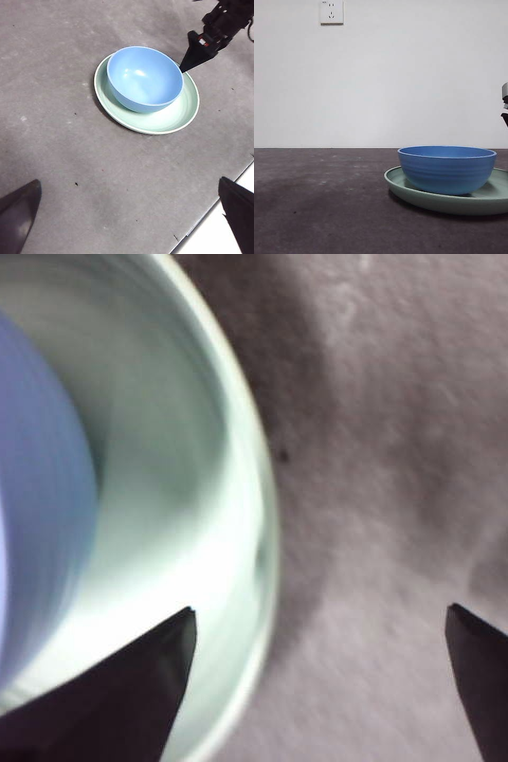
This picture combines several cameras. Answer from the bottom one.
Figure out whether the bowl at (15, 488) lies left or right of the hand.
Pretty sure it's left.
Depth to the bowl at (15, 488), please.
Roughly 10.2 centimetres.
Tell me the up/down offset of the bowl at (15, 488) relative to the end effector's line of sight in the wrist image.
Jog 3.9 centimetres up.
